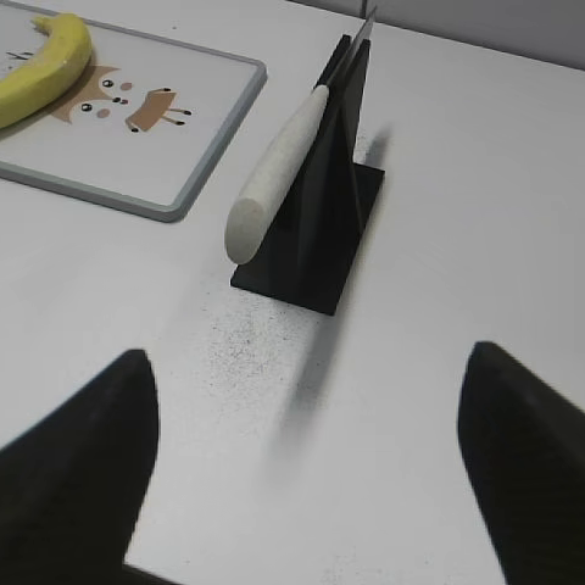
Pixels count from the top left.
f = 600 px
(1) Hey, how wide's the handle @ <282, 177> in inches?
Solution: ~0.8 in
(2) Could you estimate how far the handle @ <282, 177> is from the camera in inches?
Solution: ~11.6 in
